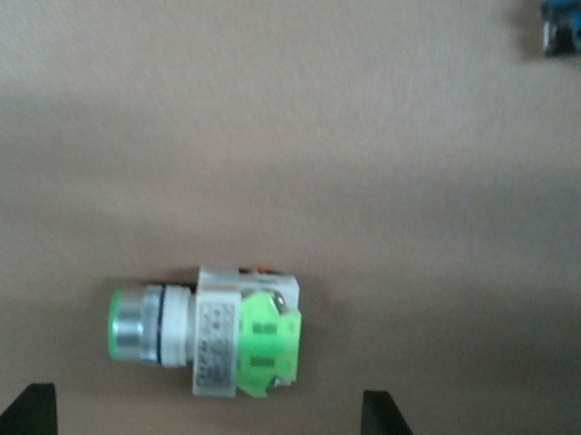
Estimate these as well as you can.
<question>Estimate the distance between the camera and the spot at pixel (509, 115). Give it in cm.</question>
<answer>19.2 centimetres</answer>
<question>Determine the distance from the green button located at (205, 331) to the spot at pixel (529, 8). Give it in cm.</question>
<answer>15.4 centimetres</answer>
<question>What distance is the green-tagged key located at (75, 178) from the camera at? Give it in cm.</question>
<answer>No green-tagged key in view, so I can't say.</answer>
